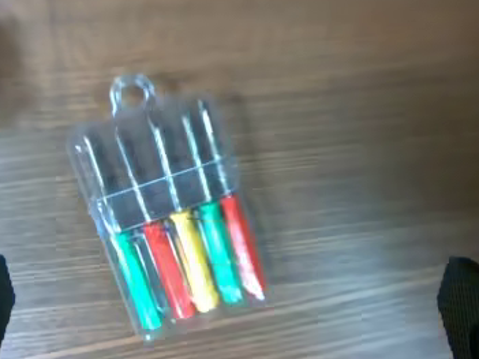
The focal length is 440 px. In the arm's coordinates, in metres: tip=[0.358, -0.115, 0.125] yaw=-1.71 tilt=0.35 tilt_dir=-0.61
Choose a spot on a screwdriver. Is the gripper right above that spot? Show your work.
Screwdriver: pixel (238, 227)
Going straight down, the gripper lands at: (185, 150)
Offset right in the image ≈ 0.028 m
Offset up in the image ≈ -0.043 m
Image right, in the arm's axes = (cos(yaw), sin(yaw)) = (cos(-1.71), sin(-1.71)) = (-0.139, -0.990)
Image up, in the arm's axes = (-sin(yaw), cos(yaw)) = (0.990, -0.139)
Move = offset right · image right + offset up · image up = 0.028 · (-0.139, -0.990) + (-0.043) · (0.990, -0.139) = (-0.046, -0.022) m
New position = tip + move = (0.358, -0.115) + (-0.046, -0.022) = (0.312, -0.137) m
Distance to move = √((-0.046)² + (-0.022)²) = 0.051 m
Lined up (within 0.02 m)? 0.051 ≥ 0.02, so no
